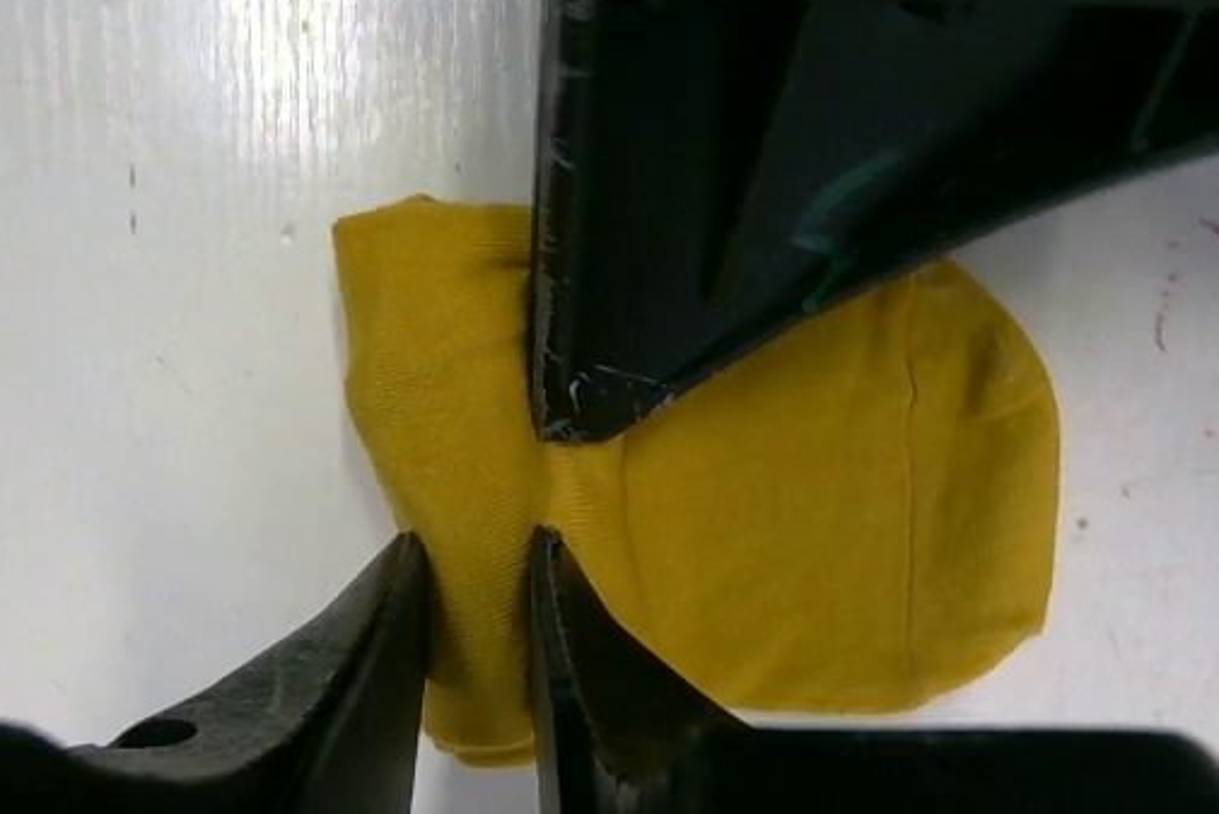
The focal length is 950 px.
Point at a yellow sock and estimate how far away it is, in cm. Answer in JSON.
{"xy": [809, 493], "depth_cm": 16.5}
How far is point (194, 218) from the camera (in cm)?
16.5
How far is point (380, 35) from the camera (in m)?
0.159
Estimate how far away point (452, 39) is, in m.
0.159
